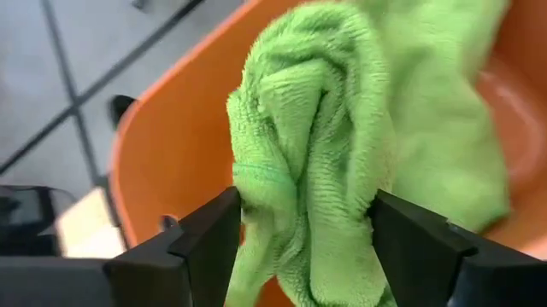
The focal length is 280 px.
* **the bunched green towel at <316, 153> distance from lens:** 11 cm
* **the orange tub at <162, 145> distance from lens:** 21 cm
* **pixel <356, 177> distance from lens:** 10 cm
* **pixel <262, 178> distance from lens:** 10 cm
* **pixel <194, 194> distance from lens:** 23 cm
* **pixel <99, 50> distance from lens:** 170 cm
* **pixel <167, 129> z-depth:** 21 cm
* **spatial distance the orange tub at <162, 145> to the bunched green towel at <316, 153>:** 14 cm
